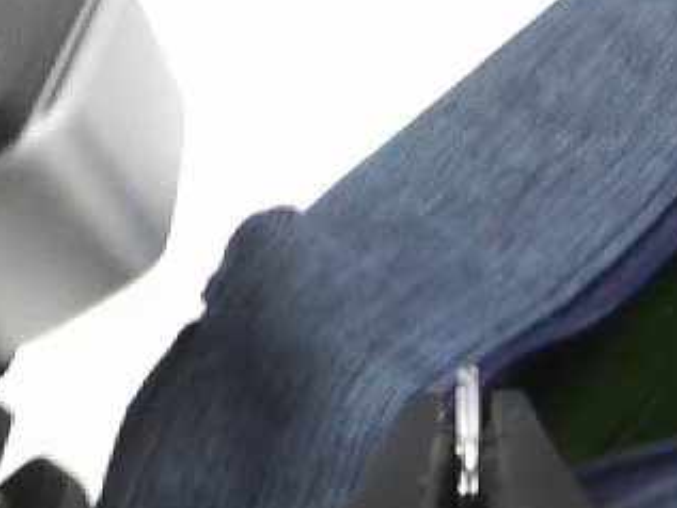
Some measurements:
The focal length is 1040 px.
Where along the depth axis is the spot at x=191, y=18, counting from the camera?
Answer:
629 millimetres, roughly.
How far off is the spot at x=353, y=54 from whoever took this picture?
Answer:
Close to 566 millimetres.
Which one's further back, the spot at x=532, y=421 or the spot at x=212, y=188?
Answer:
The more distant is the spot at x=212, y=188.
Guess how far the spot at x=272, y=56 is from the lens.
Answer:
Roughly 581 millimetres.
